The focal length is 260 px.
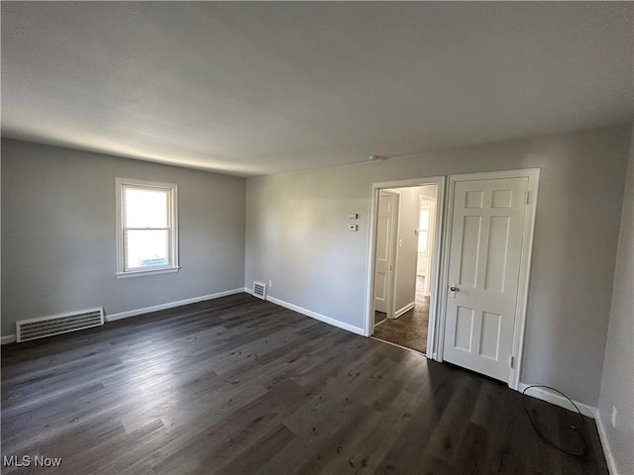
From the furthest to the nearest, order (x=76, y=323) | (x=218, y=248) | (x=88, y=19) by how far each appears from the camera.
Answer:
1. (x=218, y=248)
2. (x=76, y=323)
3. (x=88, y=19)

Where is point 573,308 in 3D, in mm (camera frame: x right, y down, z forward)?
(2329, 644, 2385)

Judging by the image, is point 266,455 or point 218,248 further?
point 218,248

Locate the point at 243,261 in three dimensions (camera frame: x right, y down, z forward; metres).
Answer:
(-1.67, 0.55, 5.92)

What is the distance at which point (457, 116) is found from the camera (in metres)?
2.12

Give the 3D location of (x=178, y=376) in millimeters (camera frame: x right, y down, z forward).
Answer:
(-1458, 1469, 2768)

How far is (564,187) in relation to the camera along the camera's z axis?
241 centimetres

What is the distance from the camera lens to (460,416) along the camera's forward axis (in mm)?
2312

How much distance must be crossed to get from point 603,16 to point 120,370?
440 cm

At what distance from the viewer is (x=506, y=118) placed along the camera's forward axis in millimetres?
2131

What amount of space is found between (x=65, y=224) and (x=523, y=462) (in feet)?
18.3

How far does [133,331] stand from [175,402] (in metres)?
1.99

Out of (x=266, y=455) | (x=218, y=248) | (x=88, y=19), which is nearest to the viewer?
(x=88, y=19)

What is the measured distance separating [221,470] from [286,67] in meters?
2.58

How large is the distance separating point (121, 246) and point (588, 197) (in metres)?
5.82

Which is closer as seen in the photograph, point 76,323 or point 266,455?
point 266,455

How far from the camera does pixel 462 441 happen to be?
2041mm

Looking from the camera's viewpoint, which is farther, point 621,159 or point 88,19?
point 621,159

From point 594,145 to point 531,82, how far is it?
133 cm

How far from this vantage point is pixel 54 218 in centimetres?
357

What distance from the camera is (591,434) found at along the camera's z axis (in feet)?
7.02

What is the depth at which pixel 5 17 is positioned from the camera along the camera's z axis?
45.2 inches

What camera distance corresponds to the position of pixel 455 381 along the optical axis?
111 inches
